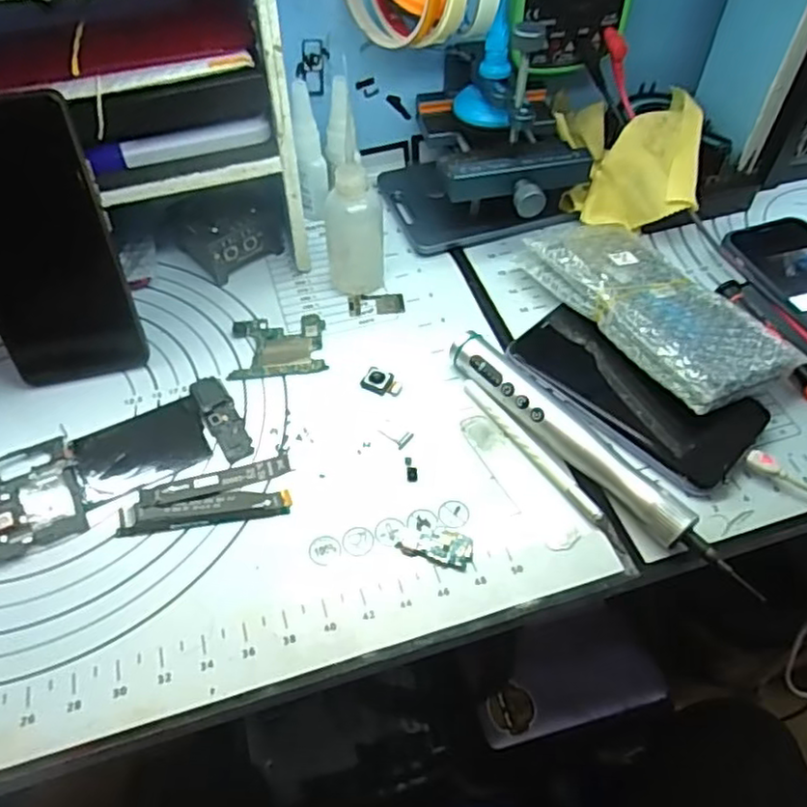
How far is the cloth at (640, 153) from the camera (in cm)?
49.2
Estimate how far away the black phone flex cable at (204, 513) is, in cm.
36.8
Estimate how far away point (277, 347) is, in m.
0.439
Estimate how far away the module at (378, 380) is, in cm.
42.2
